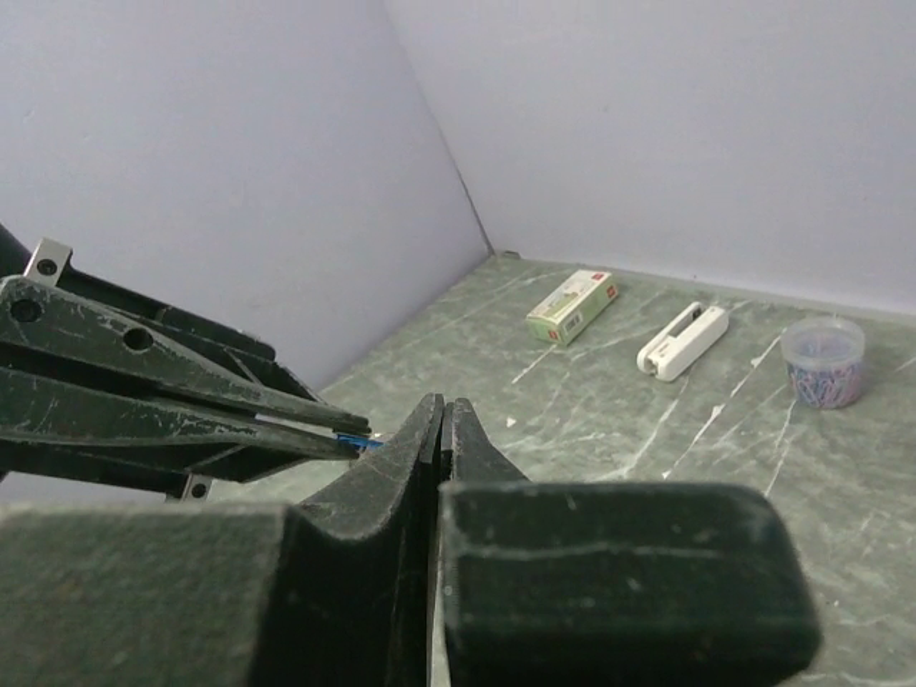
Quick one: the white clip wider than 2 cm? Yes.
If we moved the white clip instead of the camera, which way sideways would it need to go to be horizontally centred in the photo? Left.
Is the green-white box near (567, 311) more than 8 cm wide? No.
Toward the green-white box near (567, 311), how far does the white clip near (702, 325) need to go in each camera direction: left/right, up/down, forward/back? Left by 12.1 cm, then up by 1.9 cm, then forward by 9.9 cm.
